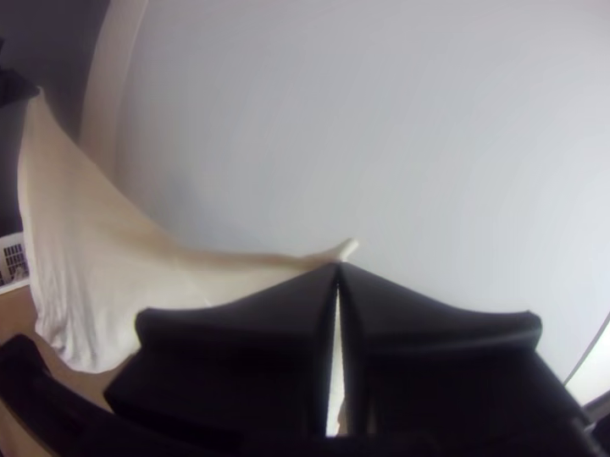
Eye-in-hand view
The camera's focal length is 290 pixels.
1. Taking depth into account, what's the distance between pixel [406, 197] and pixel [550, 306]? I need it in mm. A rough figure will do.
464 mm.
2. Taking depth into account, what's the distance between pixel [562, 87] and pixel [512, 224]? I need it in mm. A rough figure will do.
329 mm.
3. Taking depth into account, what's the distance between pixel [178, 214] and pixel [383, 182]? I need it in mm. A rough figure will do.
664 mm.
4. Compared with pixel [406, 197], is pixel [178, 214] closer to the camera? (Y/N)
N.
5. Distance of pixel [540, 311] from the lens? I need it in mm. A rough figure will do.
511 mm.
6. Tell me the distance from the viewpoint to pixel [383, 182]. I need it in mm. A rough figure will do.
600 mm.
